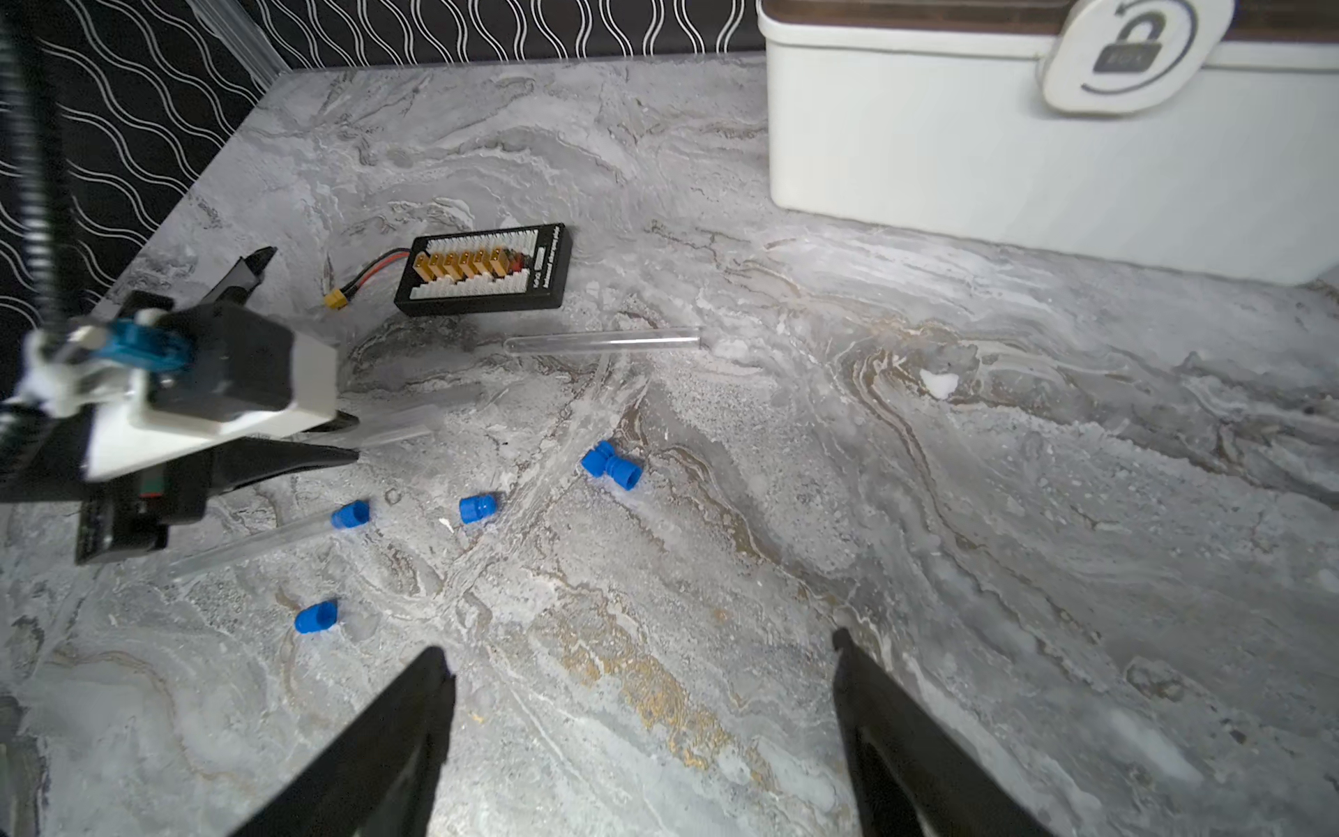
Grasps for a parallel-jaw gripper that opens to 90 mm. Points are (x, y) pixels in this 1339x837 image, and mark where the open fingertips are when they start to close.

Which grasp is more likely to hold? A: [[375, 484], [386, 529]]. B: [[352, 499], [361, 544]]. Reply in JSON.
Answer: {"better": "B", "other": "slips"}

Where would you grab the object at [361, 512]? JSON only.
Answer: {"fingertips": [[354, 564], [361, 476]]}

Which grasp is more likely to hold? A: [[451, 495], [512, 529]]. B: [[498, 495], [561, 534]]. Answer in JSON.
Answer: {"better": "A", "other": "finger_hits_object"}

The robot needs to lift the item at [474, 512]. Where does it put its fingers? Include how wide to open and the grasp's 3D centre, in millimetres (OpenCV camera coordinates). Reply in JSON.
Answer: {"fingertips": [[481, 485], [483, 538]], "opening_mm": 35, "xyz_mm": [-111, 63, 313]}

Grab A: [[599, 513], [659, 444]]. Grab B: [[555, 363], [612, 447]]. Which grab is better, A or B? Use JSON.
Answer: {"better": "A", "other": "finger_hits_object"}

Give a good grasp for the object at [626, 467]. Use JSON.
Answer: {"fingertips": [[590, 498], [633, 444]]}

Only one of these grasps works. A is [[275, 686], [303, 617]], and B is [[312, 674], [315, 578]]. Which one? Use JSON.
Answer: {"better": "B", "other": "finger_hits_object"}

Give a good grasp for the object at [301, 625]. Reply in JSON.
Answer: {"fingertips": [[308, 652], [329, 585]]}

